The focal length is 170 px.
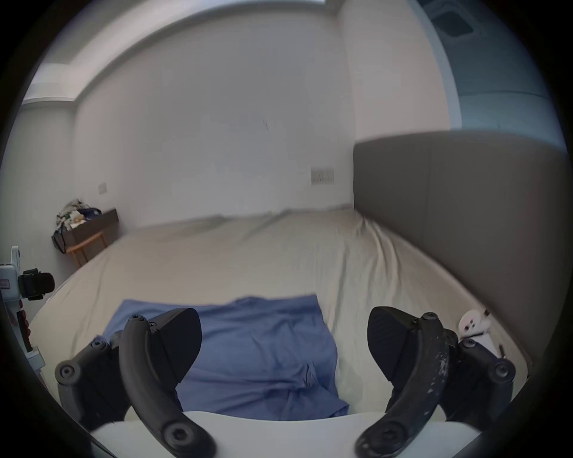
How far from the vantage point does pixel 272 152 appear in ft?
3.71

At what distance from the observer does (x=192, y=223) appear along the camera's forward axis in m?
1.16

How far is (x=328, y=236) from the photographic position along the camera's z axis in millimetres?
820

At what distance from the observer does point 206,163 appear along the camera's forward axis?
1.11m

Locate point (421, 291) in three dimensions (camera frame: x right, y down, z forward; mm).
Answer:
(413, 190, 387)

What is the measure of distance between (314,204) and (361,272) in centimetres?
83.4

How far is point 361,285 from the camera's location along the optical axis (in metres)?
0.47

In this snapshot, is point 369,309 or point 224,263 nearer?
point 369,309

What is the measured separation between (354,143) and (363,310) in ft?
3.85

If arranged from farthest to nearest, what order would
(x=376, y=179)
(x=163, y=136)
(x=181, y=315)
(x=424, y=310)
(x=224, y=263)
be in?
(x=163, y=136), (x=376, y=179), (x=224, y=263), (x=424, y=310), (x=181, y=315)

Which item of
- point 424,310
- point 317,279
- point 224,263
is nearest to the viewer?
point 424,310

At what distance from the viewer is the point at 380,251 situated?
2.081ft

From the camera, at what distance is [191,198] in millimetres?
1197

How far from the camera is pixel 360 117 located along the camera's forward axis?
0.98 meters

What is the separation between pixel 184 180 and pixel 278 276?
1114 mm

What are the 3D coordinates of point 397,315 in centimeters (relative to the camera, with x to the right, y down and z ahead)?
(5.4, 4.2, 6.4)

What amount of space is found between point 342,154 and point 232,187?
2.839 ft

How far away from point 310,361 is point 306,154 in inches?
47.27

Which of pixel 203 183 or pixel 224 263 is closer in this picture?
pixel 224 263

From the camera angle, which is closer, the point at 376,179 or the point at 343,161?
the point at 376,179

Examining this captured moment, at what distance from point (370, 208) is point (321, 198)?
0.41 m

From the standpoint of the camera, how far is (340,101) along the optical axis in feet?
3.27

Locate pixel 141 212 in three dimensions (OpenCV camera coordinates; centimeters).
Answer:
(-134.7, -16.2, 118.8)
